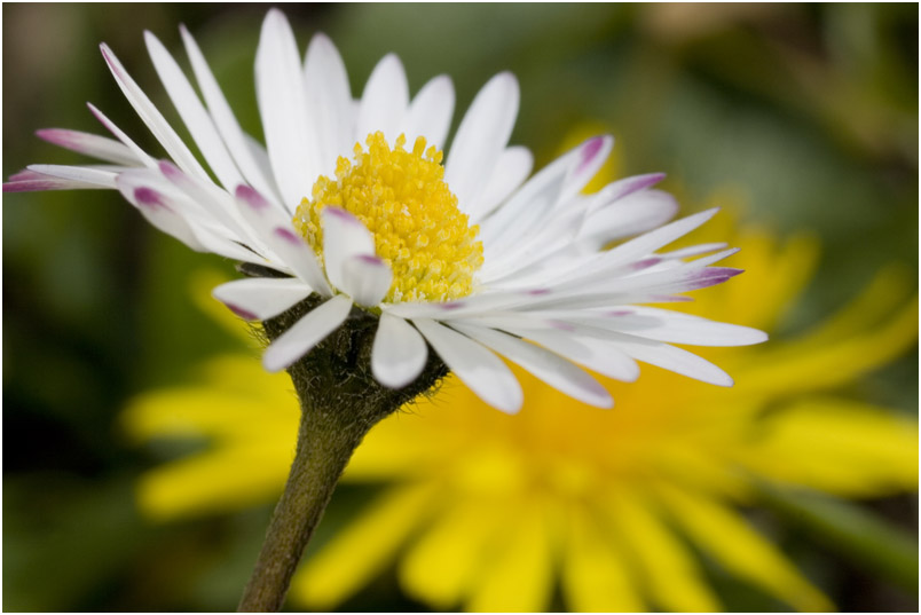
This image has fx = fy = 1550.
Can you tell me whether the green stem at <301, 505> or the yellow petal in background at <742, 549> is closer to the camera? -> green stem
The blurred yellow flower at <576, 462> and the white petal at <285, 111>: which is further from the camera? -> blurred yellow flower
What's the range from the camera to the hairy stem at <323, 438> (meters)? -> 0.041
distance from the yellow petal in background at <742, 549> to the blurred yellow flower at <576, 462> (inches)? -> 0.3
